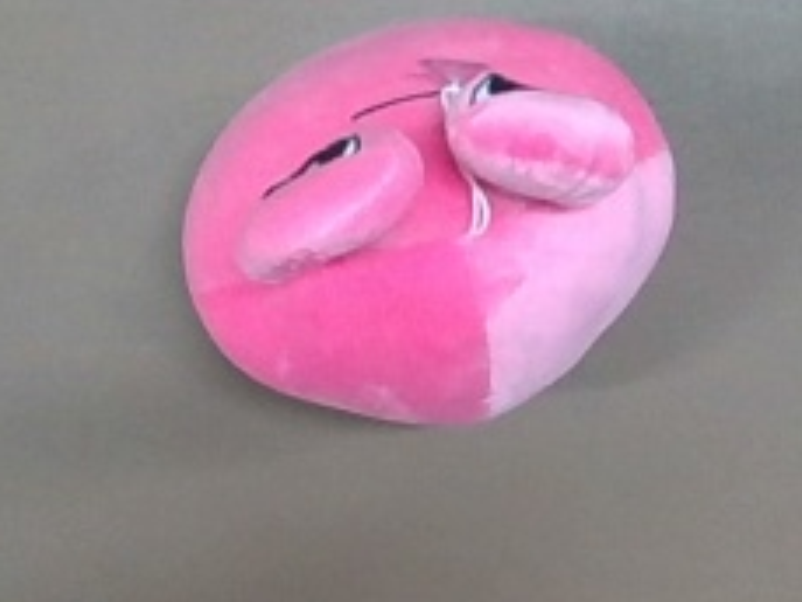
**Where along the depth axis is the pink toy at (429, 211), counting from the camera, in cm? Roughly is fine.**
~44cm

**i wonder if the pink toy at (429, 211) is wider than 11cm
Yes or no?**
yes

